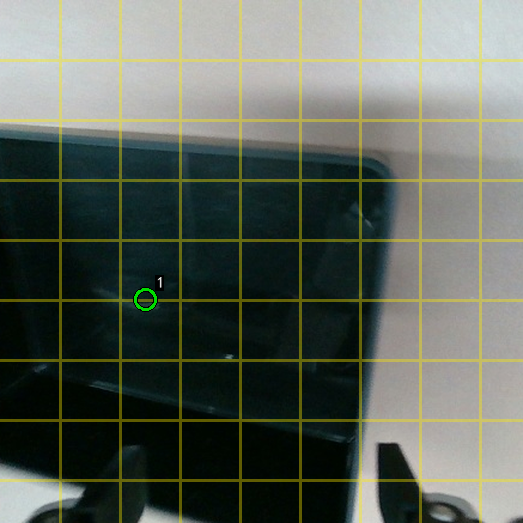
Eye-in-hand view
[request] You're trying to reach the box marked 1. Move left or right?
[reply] Left
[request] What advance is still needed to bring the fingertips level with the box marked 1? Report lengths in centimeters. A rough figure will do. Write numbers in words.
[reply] Twenty-one centimetres
